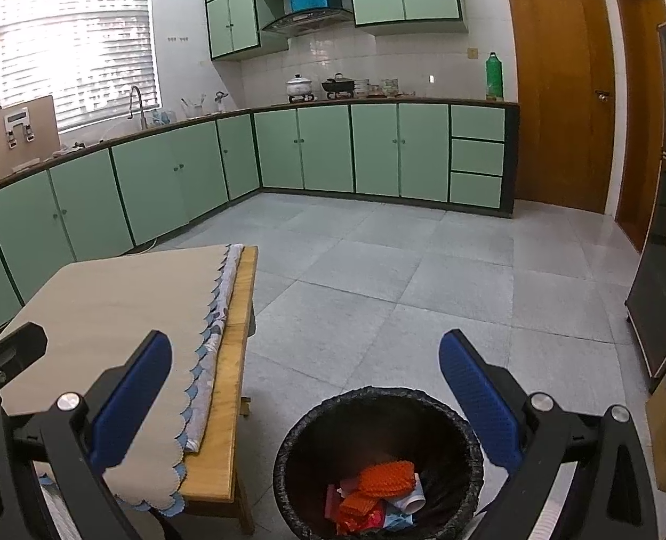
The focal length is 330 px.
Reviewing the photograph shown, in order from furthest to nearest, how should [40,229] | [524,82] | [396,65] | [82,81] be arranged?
[396,65], [524,82], [82,81], [40,229]

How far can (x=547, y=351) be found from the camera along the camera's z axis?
97.2 cm

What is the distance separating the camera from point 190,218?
7.233 feet

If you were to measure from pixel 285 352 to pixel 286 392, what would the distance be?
181mm

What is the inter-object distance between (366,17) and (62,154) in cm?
217.6

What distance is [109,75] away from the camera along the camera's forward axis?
1.705 m

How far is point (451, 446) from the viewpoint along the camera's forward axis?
511mm

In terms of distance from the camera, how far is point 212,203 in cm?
237.0

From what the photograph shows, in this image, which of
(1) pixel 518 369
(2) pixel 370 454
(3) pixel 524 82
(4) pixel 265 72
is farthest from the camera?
(4) pixel 265 72

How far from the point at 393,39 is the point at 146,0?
6.988 feet

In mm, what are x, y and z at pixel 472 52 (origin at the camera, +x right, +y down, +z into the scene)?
(1108, -1621, 1927)

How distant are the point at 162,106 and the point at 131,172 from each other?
3.075 ft

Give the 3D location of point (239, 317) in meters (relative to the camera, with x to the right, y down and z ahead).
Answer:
(-0.148, 0.077, 0.507)

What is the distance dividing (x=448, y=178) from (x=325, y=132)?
38.18 inches

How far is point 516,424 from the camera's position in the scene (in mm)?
74

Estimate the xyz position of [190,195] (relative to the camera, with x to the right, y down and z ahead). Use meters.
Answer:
(-1.024, -0.532, 2.159)

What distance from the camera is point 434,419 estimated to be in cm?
54.9

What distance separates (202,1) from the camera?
213.6 cm

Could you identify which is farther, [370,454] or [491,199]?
[491,199]

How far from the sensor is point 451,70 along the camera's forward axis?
2076 mm

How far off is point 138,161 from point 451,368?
215.6cm

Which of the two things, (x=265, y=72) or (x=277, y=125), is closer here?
(x=277, y=125)

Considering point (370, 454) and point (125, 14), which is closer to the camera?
point (370, 454)
